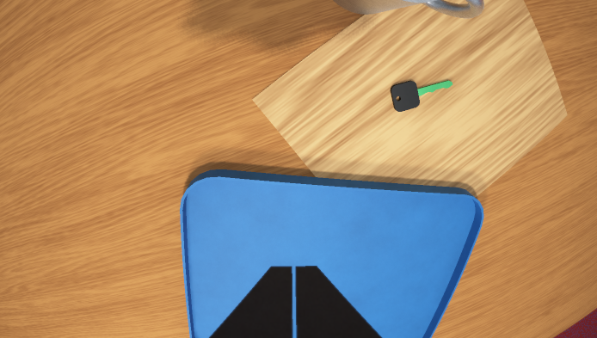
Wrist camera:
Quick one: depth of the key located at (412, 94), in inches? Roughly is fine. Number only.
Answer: 10
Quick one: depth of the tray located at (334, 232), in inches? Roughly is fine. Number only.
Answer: 12
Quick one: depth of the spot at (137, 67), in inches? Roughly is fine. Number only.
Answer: 9
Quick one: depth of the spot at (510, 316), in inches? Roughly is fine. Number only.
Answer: 15
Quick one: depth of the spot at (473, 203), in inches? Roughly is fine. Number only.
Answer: 12
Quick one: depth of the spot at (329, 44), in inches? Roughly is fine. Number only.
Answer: 9
